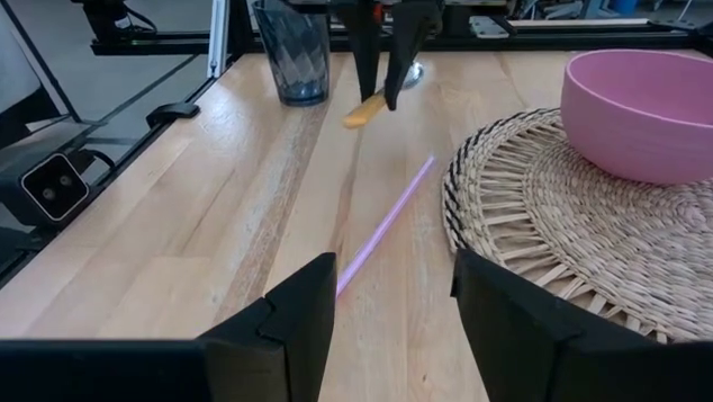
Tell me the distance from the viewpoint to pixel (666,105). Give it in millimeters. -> Roughly 338 millimeters.
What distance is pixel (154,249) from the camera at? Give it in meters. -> Somewhere near 0.274 meters.
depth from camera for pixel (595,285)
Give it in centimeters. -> Estimated at 22.5 centimeters.
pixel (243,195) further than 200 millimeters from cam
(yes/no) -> yes
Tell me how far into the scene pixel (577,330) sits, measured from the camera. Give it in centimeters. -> 6.0 centimeters.
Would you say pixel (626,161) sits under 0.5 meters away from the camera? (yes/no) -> yes
